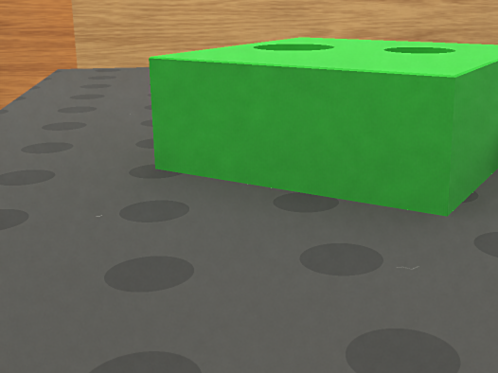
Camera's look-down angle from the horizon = 17°
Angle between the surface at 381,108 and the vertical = 0°
